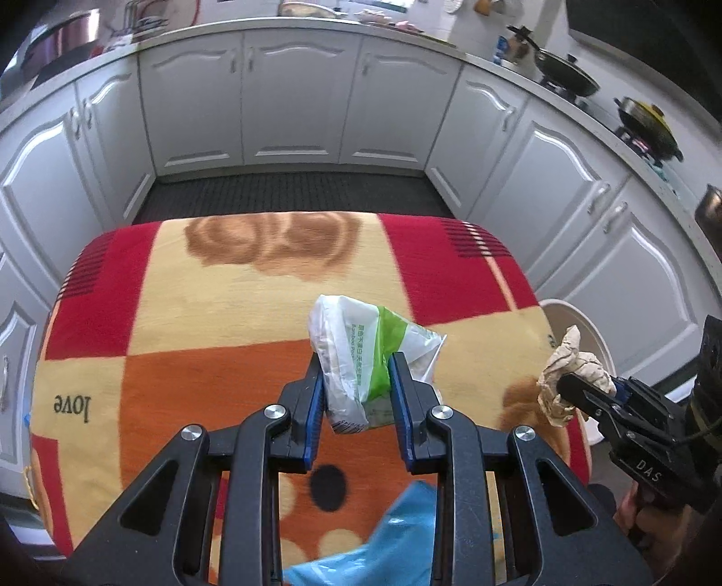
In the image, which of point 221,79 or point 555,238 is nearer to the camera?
point 555,238

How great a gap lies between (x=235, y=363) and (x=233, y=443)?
0.460 feet

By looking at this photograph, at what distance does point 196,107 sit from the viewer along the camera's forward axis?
2.697ft

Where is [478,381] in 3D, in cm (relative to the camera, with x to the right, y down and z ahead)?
(10.7, 7.7, 22.2)

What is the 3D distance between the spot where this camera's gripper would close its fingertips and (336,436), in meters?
0.083

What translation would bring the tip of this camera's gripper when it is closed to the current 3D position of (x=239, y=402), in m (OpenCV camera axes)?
(-0.085, 0.044, 0.048)

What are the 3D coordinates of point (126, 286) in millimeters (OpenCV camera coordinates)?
(-233, -8, 209)

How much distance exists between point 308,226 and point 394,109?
1.116 meters

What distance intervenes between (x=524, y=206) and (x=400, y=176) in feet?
2.567

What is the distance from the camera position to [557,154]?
598 millimetres

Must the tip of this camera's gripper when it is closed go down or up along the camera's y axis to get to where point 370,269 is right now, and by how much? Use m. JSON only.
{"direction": "up", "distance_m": 0.059}

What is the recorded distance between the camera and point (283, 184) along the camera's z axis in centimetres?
118.4

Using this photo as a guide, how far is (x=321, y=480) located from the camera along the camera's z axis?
15.7 cm

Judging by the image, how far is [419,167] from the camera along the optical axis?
1368 millimetres

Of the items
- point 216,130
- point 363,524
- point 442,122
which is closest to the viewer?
point 363,524

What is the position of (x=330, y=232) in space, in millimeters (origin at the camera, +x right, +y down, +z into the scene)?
(-28, -66, 292)

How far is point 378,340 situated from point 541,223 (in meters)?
0.875

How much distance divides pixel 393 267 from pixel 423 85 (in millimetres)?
1173

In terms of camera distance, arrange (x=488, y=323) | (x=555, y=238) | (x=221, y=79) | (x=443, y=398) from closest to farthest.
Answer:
(x=443, y=398) < (x=488, y=323) < (x=555, y=238) < (x=221, y=79)

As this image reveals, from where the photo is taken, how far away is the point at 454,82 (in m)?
0.956

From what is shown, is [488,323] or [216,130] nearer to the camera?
[488,323]

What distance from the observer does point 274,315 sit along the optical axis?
225mm

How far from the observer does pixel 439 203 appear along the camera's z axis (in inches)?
51.46

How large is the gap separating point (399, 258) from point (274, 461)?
0.249m

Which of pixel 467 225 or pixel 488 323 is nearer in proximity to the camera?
pixel 488 323

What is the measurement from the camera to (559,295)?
0.684m

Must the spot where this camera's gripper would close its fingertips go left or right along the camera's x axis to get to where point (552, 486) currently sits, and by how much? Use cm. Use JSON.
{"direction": "right", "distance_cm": 5.3}
